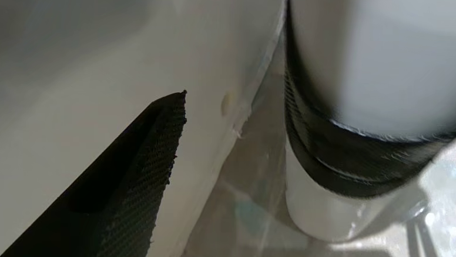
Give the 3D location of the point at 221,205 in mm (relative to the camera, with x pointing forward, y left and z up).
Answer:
(266, 4, -54)

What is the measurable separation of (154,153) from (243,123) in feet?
0.639

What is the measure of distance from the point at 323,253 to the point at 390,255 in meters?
0.045

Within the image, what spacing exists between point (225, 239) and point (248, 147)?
0.071m

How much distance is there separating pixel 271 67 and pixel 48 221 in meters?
0.260

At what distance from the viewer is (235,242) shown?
0.829 feet

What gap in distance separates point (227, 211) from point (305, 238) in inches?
2.25

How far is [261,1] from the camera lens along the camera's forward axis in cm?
28.7

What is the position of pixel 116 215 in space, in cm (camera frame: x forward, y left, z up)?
(8.2, 2.3, -1.8)

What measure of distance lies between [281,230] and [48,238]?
19.5 centimetres

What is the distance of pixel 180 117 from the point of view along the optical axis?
0.417 ft

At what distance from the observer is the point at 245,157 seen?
28.5 cm

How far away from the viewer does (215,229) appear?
0.848 feet

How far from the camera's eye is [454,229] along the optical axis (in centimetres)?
23.5

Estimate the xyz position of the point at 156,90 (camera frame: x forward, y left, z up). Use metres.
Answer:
(0.193, 0.035, 0.019)

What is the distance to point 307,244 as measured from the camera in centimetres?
24.6

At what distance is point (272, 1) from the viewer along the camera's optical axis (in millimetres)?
306

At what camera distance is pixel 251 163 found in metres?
0.281

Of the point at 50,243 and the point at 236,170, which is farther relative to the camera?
the point at 236,170
